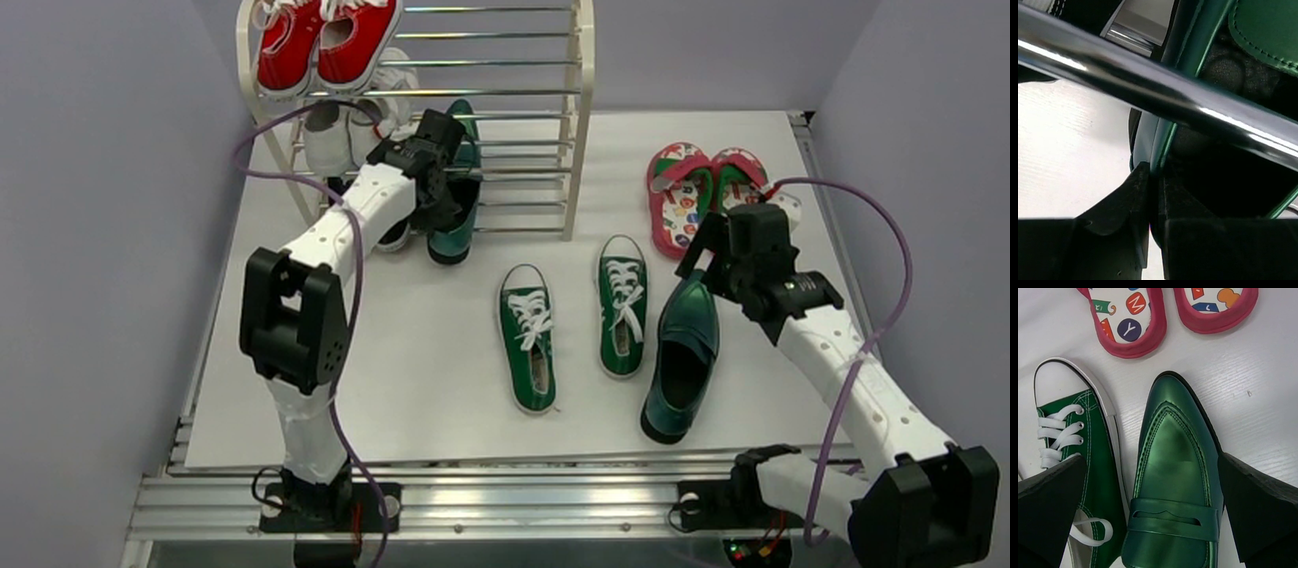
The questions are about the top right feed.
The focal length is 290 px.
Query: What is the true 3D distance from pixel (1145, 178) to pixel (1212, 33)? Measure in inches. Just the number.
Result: 2.4
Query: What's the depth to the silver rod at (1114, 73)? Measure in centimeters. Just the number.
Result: 8.7
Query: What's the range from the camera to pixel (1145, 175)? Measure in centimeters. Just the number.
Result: 12.1
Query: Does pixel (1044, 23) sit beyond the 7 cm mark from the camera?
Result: yes
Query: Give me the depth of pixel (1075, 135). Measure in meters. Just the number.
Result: 0.253
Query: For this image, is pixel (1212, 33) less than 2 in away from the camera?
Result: no
